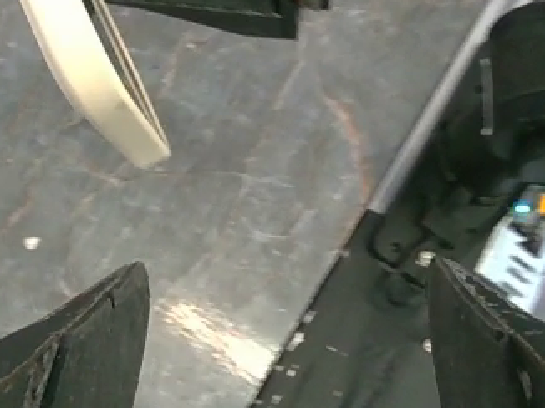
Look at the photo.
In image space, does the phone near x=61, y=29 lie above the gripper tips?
yes
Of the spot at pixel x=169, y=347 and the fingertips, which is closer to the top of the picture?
the fingertips
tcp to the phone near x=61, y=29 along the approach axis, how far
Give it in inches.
1.8
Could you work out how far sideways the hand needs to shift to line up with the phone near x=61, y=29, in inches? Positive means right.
-2.1
